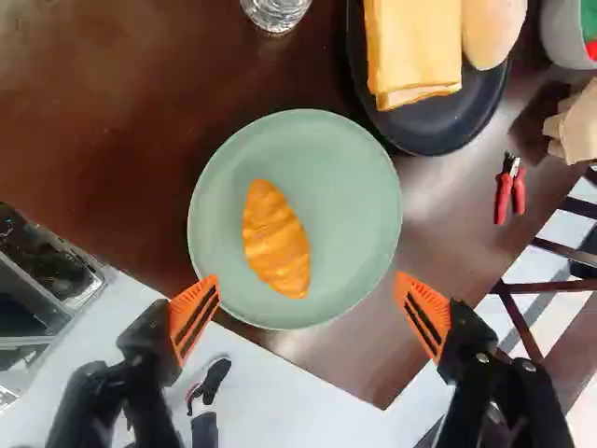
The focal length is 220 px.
Input: Looking at this photo, is the spot at pixel (177, 407) farther from the camera than the green plate at (350, 219)?
Output: Yes
Input: Please report the distance between the lens and the croissant at (277, 239).
Output: 21.9 centimeters
Input: From where this photo was taken, how far away is the bun at (490, 28)?
Output: 22.8 centimeters
Input: How far apart, point to point, are the spot at pixel (96, 316) and the spot at pixel (172, 148)?
Output: 108.3 centimeters
Input: Give the pixel coordinates of a dark plate.
Output: (438, 131)
